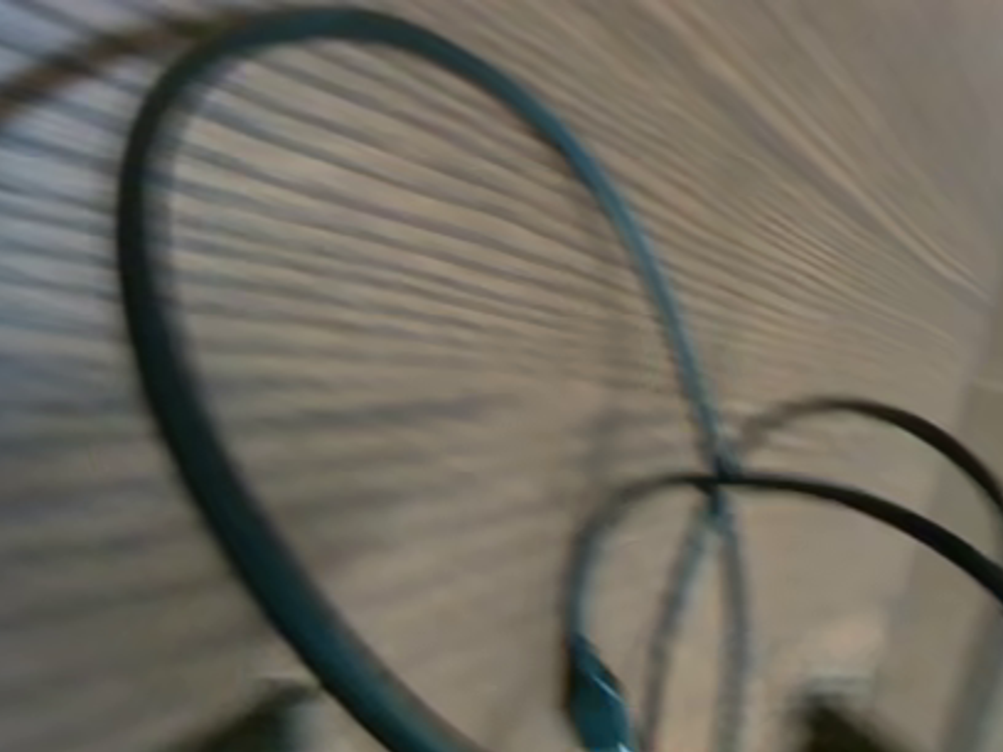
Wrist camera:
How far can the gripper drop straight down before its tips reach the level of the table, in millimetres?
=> 74 mm.
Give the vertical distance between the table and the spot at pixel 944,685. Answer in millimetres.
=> 51 mm.
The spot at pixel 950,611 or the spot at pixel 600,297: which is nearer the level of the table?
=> The spot at pixel 600,297.
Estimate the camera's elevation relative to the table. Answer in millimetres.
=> 120 mm.
